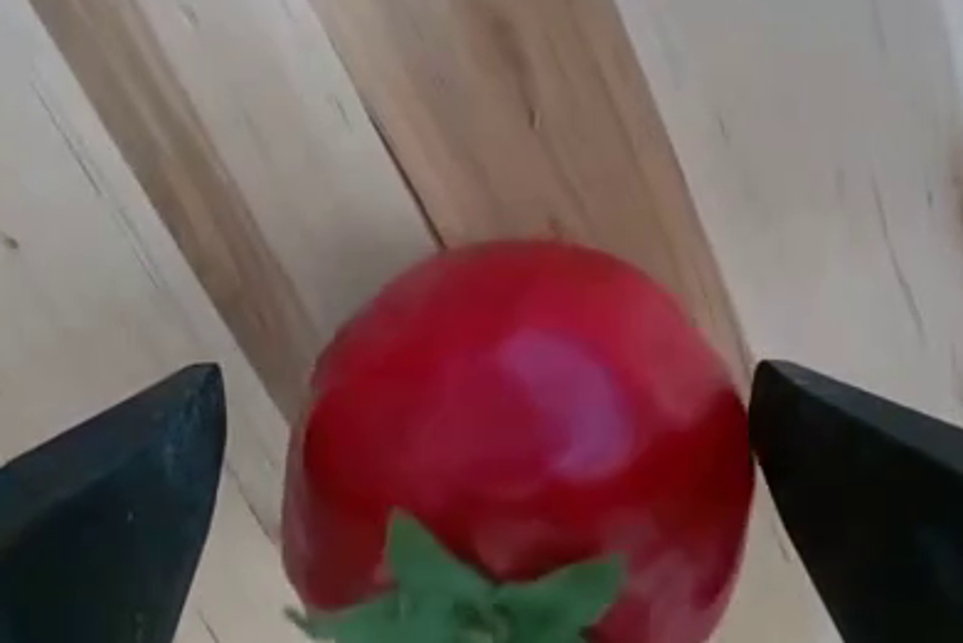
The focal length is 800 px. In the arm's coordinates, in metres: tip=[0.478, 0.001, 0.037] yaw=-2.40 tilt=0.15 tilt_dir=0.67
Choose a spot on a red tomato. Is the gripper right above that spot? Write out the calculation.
Red tomato: at (525, 417)
Going straight down, the gripper lands at: (505, 394)
Gap right in the image ≈ 0.003 m
Gap up in the image ≈ 0.007 m (measured in the arm's xy plane; from this camera angle, the point appears below the landing spot)
Image right, in the arm's axes = (cos(yaw), sin(yaw)) = (cos(-2.40), sin(-2.40)) = (-0.737, -0.675)
Image up, in the arm's axes = (-sin(yaw), cos(yaw)) = (0.675, -0.737)
Move = gap right × image right + gap up × image up = 0.003 × (-0.737, -0.675) + 0.007 × (0.675, -0.737) = (0.003, -0.007) m
Goal = tip + move = (0.478, 0.001) + (0.003, -0.007) = (0.481, -0.006) m
Distance to move = √(0.003² + (-0.007)²) = 0.008 m
Lined up (within 0.02 m)? 0.008 < 0.02, so yes
